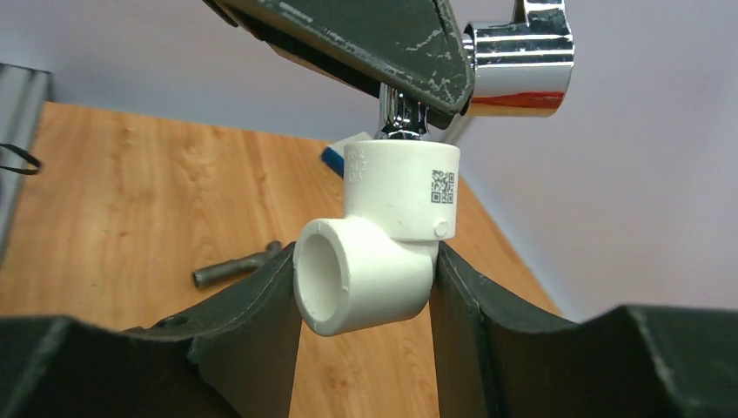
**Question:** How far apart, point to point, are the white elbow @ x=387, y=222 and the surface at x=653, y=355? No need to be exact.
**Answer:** Looks like 8cm.

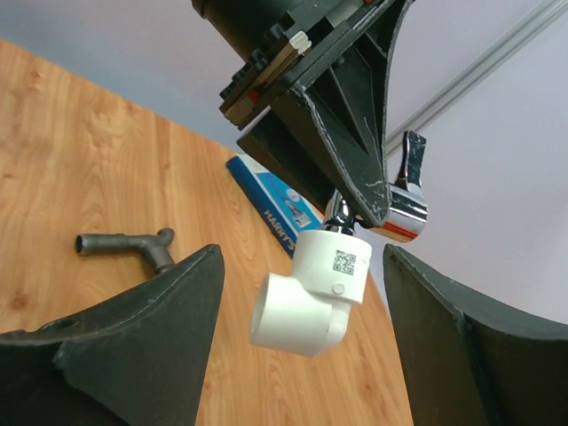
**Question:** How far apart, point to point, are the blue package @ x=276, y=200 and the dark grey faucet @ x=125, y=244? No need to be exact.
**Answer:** Looks like 28cm.

